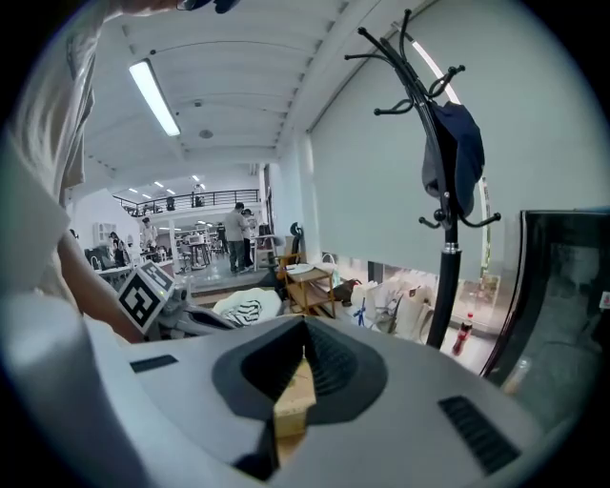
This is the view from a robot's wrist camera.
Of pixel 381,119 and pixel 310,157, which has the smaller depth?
Pixel 381,119.
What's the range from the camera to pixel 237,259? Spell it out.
Two hundred ninety centimetres.
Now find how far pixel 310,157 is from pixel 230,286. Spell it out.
Two hundred fifty-five centimetres.
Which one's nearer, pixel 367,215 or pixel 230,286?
Pixel 367,215.
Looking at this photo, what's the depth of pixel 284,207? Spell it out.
Two hundred seventy-six centimetres.
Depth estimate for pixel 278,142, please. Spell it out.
Two hundred forty-five centimetres.
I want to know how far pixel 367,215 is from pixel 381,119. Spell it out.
Seventy-eight centimetres.
